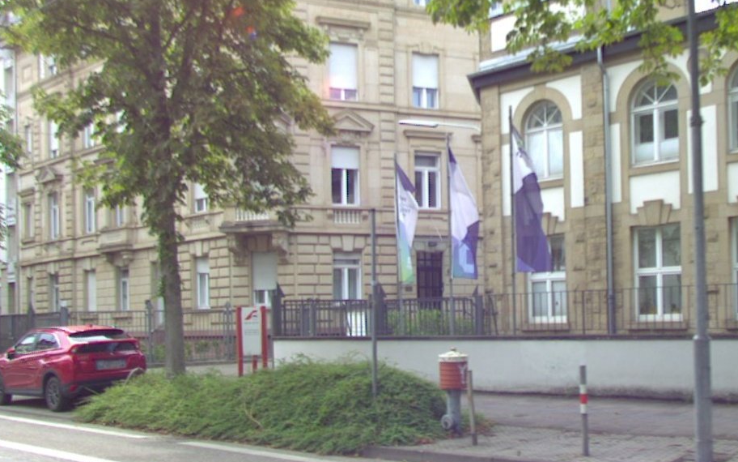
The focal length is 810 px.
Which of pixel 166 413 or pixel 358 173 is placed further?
pixel 358 173

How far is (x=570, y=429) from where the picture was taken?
10.2m

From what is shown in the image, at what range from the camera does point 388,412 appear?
10.3 m

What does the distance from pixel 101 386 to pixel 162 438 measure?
417 centimetres

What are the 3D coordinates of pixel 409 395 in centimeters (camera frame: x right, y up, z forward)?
(56, -213, 1064)

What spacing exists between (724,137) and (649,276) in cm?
359

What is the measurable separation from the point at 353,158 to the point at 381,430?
71.0 feet

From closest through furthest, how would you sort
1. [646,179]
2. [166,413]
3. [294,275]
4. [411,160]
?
[166,413] < [646,179] < [294,275] < [411,160]

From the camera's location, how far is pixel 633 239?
761 inches

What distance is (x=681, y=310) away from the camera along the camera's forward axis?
1880 centimetres

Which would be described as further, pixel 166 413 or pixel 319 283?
pixel 319 283

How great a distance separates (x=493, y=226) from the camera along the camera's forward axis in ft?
72.2

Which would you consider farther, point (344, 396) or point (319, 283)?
point (319, 283)

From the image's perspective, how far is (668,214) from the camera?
18.6m

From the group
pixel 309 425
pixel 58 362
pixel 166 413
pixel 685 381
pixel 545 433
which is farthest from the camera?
pixel 58 362

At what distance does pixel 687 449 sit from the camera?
8.19m

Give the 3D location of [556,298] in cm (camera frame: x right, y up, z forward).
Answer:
(495, -173, 2089)

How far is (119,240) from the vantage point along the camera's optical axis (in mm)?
35878

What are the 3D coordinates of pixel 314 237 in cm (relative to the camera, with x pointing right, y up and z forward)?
(-195, -24, 3010)

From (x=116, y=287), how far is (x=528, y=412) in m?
28.2

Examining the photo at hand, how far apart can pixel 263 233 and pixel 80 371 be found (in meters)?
13.4

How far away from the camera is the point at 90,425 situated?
14556 mm

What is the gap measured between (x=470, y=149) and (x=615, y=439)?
949 inches
